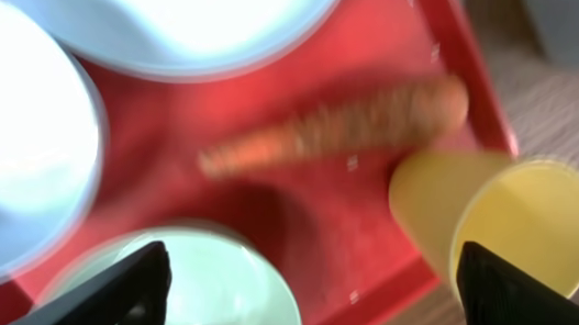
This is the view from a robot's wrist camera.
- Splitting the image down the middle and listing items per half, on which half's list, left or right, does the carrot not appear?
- Left
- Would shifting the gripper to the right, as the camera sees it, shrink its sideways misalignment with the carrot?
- Yes
